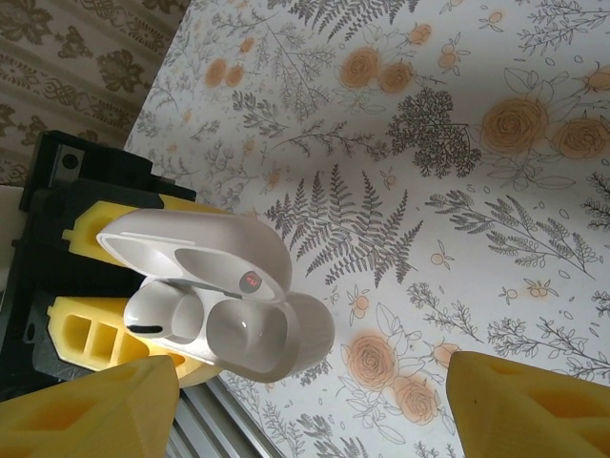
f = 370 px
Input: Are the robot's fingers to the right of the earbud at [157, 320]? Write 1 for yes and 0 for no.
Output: 1
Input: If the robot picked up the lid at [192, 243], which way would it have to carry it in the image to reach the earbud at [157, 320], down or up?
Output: down
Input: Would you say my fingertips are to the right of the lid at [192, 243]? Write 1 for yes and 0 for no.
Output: 1
